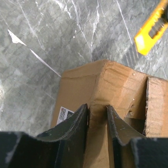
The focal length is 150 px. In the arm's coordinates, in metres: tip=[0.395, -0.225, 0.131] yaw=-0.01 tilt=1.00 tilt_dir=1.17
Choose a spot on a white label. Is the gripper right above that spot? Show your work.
White label: at (63, 112)
Spot straight below the gripper: (97, 108)
Offset right in the picture: about -0.017 m
Offset up in the picture: about -0.011 m
Picture right, in the arm's axes = (cos(yaw), sin(yaw)) = (cos(-0.01), sin(-0.01)) = (1.000, -0.010)
Picture up, in the arm's axes = (-sin(yaw), cos(yaw)) = (0.010, 1.000)
Move = offset right * picture right + offset up * picture up = -0.017 * (1.000, -0.010) + (-0.011) * (0.010, 1.000) = (-0.017, -0.011) m
Target = tip + move = (0.395, -0.225) + (-0.017, -0.011) = (0.378, -0.236) m
Length of the move = sqrt((-0.017)^2 + (-0.011)^2) = 0.02025 m
Lined up (within 0.02 m)? 0.02025 >= 0.02, so no
